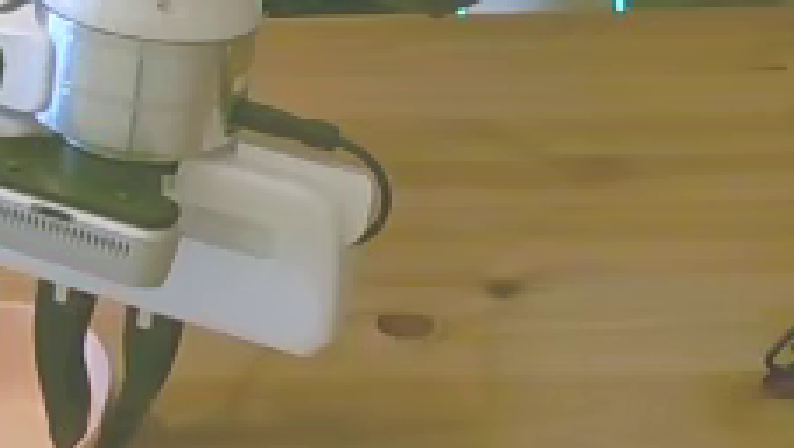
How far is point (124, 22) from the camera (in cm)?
50.0
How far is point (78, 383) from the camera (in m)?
0.612
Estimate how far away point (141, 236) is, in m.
0.556
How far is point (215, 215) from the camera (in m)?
0.546
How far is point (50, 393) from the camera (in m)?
0.602
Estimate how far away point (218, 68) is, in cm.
52.0
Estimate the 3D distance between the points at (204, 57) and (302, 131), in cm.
5.1
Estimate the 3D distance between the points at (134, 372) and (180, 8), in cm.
17.2
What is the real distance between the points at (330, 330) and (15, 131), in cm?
14.8
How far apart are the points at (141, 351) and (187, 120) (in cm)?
11.7
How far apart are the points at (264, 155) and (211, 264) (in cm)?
4.9
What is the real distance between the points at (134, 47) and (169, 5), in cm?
2.0
